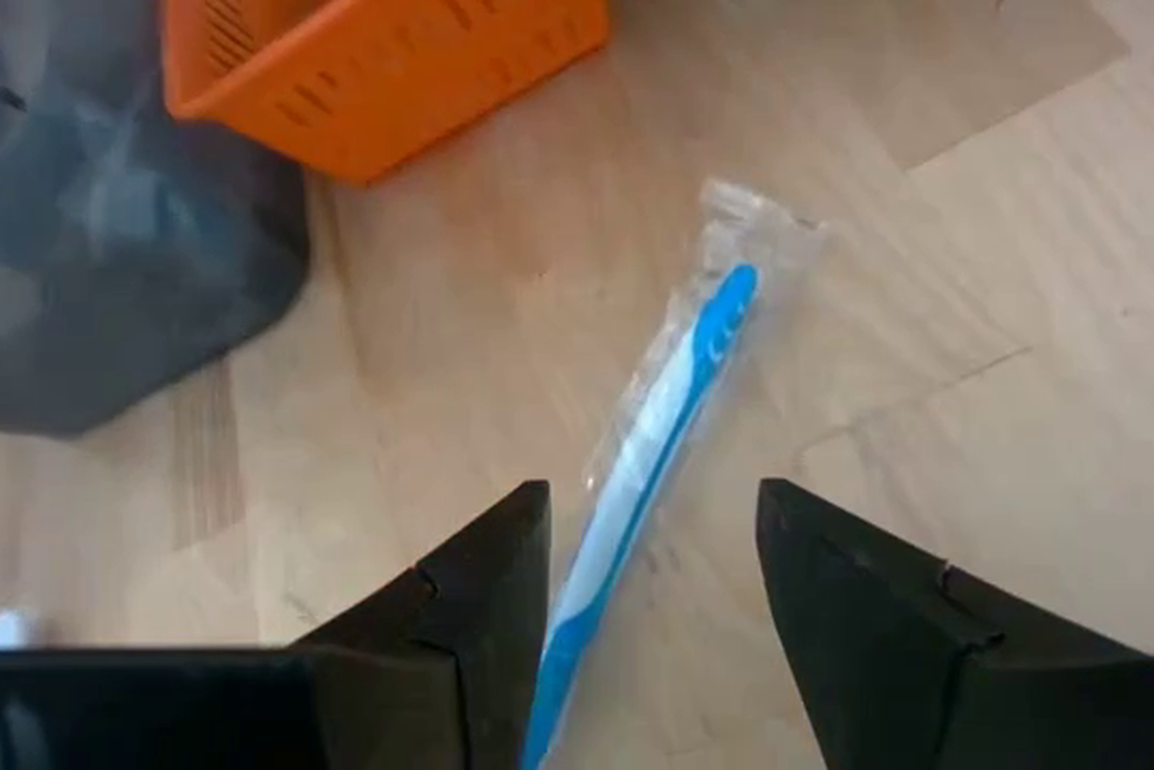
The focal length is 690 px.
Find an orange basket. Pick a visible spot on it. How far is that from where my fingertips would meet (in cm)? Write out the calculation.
Where the fingertips would meet: at (651, 505), depth ≈ 10.9 cm
Orange basket: at (379, 63), depth ≈ 16.4 cm
Ahead = object depth − fingertip depth = 16.4 − 10.9 = 5.5 cm
Right of the fingertips ≈ -6.0 cm
Down from the fingertips ≈ -9.6 cm
Straight-line distance = √(ahead² + right² + down²) = √(5.5² + (-6.0)² + (-9.6)²) = 12.6 cm
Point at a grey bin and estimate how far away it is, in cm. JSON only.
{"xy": [45, 236], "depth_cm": 15.1}
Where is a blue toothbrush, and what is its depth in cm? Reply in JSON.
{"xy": [650, 463], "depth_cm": 14.2}
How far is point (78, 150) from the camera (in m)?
0.148
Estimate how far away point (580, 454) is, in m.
0.156
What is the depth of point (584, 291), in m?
0.169
